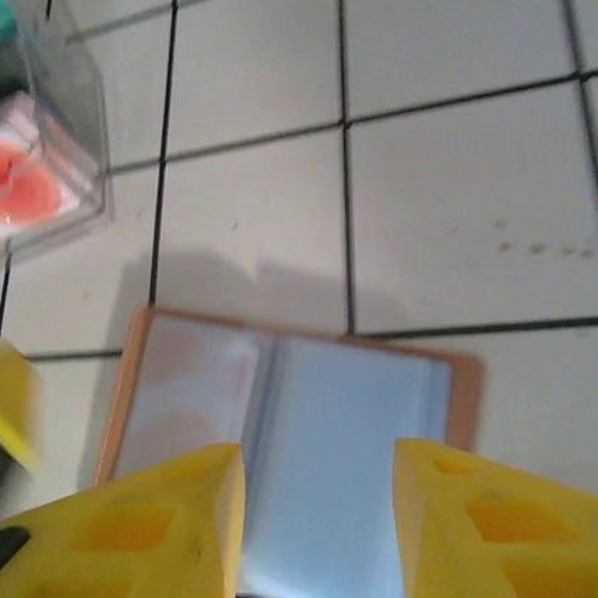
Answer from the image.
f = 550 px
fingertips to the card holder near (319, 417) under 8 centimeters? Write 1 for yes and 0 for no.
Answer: 0
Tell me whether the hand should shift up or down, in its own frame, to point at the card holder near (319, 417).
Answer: down
